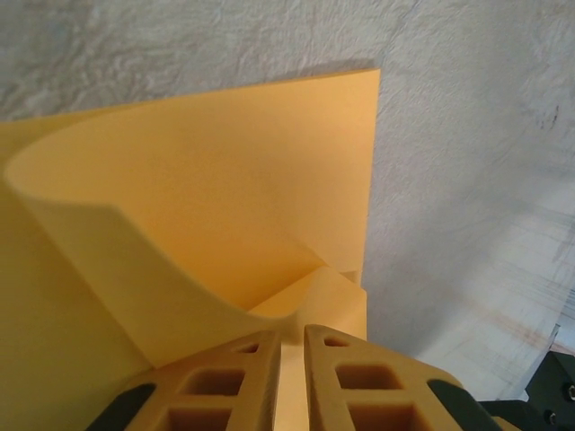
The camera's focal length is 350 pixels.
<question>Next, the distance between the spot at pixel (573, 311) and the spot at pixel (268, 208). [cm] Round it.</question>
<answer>My estimate is 69 cm.</answer>
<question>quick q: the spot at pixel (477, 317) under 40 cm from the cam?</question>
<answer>yes</answer>
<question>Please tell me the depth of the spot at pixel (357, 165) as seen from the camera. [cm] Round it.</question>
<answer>It's 9 cm away.</answer>
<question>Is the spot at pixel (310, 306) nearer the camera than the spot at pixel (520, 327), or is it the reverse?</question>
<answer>Looks like the spot at pixel (310, 306).</answer>
